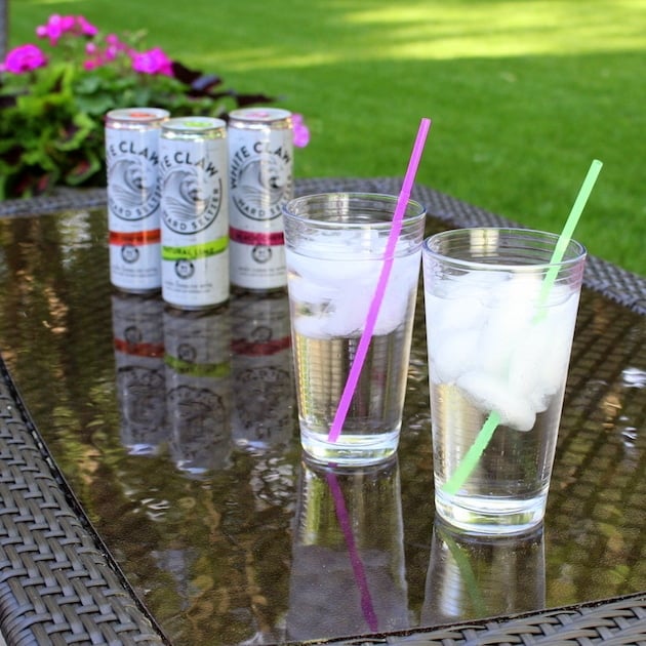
gripper opening for the glass filled with ice at 496,369 (centimeters) ... 7
the glass rim at 493,266 depth (centimeters) ... 88
length (the pink straw at 379,284) (centimeters) ... 20
required jaw opening for the silver beverage can at 194,211 (centimeters) ... 5
farthest of the silver beverage can at 194,211 and the drinking straw at 543,294 ... silver beverage can
the drinking straw at 543,294 distance from the glass rim at 493,266 (centimeters) ... 3
the ice cube at 498,399 actual length (centimeters) ... 5
